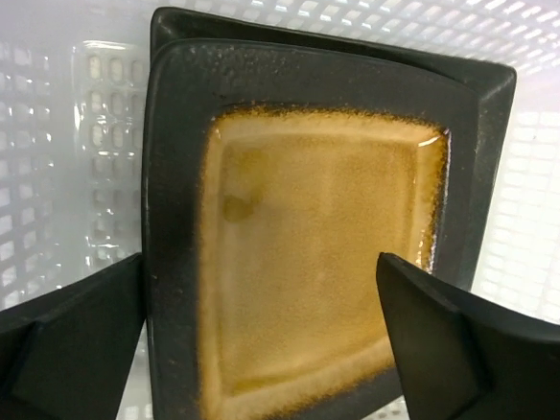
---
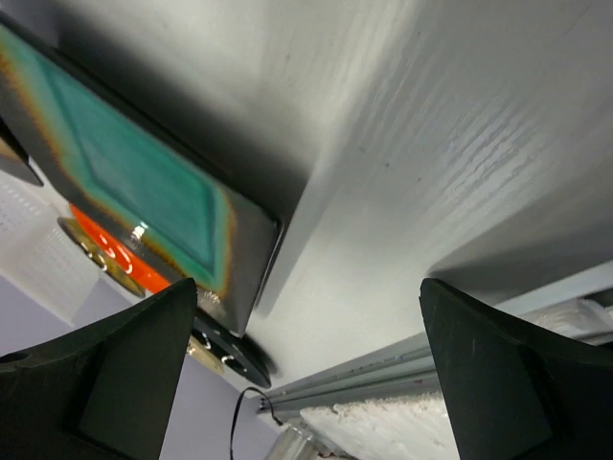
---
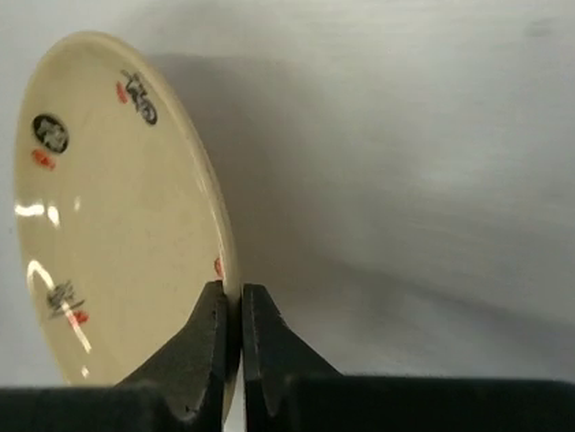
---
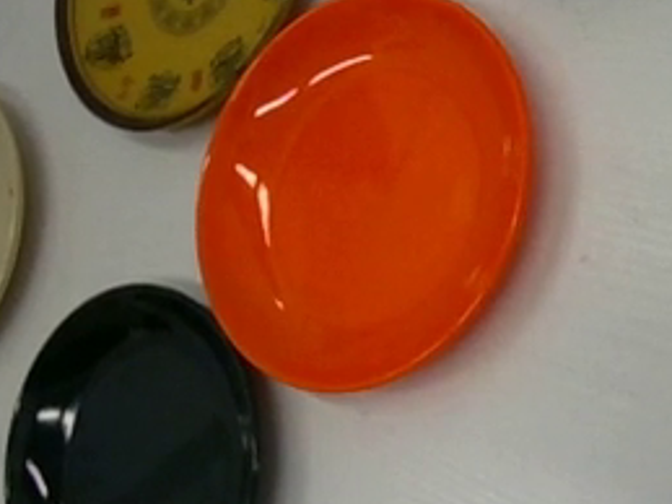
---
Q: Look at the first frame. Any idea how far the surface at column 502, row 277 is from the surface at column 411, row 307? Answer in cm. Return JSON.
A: {"estimate_cm": 18.8}
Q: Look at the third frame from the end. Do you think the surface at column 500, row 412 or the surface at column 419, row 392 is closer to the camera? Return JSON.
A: {"estimate": "surface at column 500, row 412"}
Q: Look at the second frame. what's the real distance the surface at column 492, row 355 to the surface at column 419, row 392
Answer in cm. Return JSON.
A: {"estimate_cm": 14.8}
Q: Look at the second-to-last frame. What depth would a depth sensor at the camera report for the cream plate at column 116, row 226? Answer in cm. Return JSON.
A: {"estimate_cm": 20.1}
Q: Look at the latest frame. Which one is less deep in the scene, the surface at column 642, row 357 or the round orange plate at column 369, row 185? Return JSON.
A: {"estimate": "surface at column 642, row 357"}
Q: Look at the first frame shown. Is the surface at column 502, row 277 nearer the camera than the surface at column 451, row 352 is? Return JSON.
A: {"estimate": false}
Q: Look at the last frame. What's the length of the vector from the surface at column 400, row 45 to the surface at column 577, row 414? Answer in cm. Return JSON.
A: {"estimate_cm": 15.4}
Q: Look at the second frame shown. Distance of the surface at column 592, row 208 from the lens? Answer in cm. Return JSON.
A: {"estimate_cm": 9.2}
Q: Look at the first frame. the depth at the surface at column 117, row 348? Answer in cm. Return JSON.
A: {"estimate_cm": 11.6}
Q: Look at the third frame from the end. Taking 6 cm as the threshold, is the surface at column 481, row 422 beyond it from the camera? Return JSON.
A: {"estimate": true}
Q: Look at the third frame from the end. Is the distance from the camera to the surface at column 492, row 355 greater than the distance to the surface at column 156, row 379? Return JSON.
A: {"estimate": false}
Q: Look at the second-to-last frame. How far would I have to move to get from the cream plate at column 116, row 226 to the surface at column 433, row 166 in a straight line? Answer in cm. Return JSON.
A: {"estimate_cm": 11.7}
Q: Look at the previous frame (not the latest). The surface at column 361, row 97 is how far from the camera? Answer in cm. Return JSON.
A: {"estimate_cm": 16.1}
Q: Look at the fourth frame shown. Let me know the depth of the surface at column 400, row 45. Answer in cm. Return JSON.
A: {"estimate_cm": 39.1}
